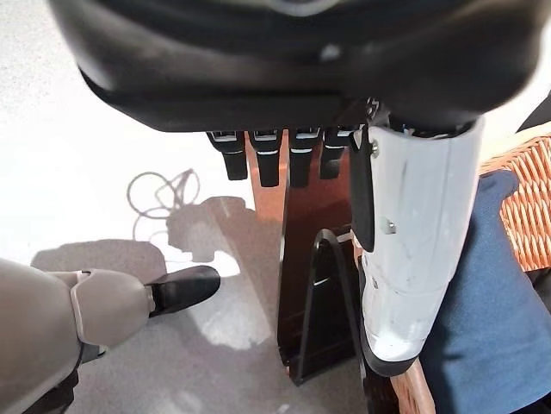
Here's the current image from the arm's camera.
[request] Which sits in front relative to the camera, the blue cloth at [490, 302] or the spot at pixel [49, 106]? Use a full sentence. If it isn't there, say "unknown".
[reply] Measured from the camera, the closer of the blue cloth at [490, 302] and the spot at pixel [49, 106] is the blue cloth at [490, 302].
[request] Depth to the spot at pixel [142, 359], please. No need to be exact. Use a full sentence.
[reply] The distance from the camera to the spot at pixel [142, 359] comes out to 417 millimeters.
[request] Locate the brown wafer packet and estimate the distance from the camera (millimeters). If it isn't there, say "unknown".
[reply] unknown
